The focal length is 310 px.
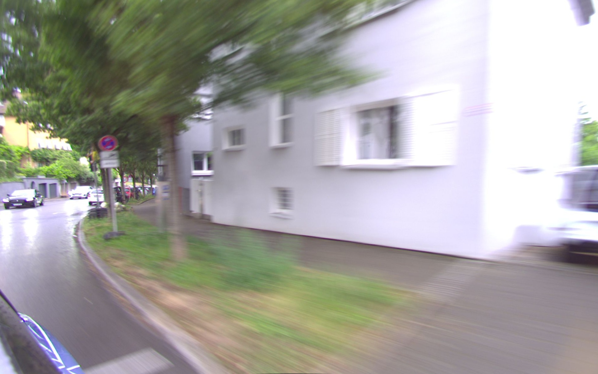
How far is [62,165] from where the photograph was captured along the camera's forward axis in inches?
1826

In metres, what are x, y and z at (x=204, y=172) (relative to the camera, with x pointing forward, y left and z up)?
(19.82, 5.75, 0.84)

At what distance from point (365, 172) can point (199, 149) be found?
38.7ft

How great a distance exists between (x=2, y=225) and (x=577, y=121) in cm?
1984

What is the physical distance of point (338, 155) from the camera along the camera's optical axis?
6.78 meters

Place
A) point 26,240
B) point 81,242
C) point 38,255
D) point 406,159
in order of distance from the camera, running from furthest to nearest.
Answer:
point 26,240, point 81,242, point 38,255, point 406,159

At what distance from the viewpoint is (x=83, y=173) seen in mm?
50554

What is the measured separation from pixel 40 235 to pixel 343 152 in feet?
35.6

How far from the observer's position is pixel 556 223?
14.8 ft

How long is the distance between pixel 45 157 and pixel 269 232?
187 ft

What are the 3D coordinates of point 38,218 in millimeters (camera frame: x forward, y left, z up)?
(17582, 14472, -1776)

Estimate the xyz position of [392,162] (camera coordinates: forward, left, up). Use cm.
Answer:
(609, -193, 45)

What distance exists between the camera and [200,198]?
12772mm

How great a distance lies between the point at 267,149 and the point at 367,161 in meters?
3.25

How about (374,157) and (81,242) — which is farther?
(81,242)

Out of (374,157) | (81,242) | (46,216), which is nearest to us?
(374,157)

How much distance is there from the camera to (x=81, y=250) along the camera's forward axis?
7702mm

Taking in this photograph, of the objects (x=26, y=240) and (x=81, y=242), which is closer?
(x=81, y=242)

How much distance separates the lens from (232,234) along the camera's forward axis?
9326 millimetres

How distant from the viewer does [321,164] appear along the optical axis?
719 centimetres

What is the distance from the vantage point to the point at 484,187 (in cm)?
475

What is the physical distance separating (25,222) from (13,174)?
28.9m
